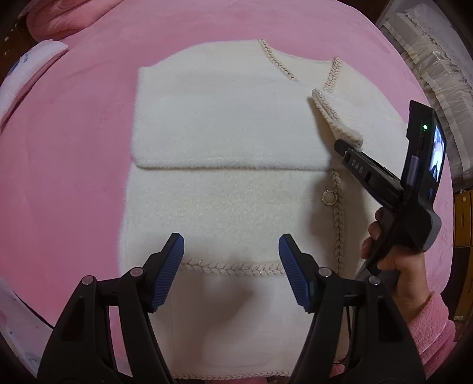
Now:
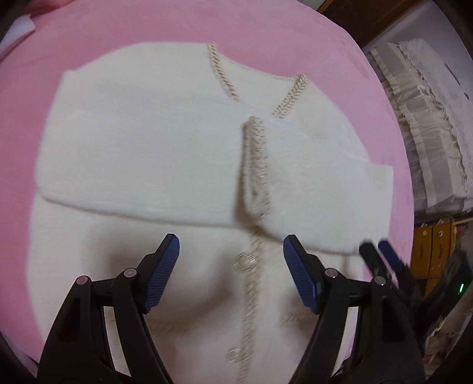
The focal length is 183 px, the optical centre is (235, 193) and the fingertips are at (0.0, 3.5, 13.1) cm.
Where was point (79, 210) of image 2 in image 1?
[184, 170]
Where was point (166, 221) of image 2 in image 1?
[270, 167]
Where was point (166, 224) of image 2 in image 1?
[269, 170]
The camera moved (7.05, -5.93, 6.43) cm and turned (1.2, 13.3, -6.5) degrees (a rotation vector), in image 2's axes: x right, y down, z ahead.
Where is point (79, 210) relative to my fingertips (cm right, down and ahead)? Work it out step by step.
Match in image 1: (184, 170)
Lens distortion: too large to triangulate
Depth by eye ≈ 15.1 cm
Right of the camera ≈ -17.9 cm
Down from the camera ≈ 2.0 cm
Offset = (right, down, depth) - fingertips = (-17.9, 2.0, 15.1) - (0.0, 3.5, 13.1) = (-17.9, -1.5, 2.0) cm
Between the fingers? no
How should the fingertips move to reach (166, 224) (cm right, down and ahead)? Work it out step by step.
Match in image 1: (269, 170)
Lens distortion: too large to triangulate
Depth by eye ≈ 18.7 cm
Right of the camera ≈ -7.5 cm
Down from the camera ≈ 3.4 cm
Offset = (right, down, depth) - fingertips = (-7.5, 3.4, 18.7) - (0.0, 3.5, 13.1) = (-7.5, -0.1, 5.6) cm
Between the fingers? no
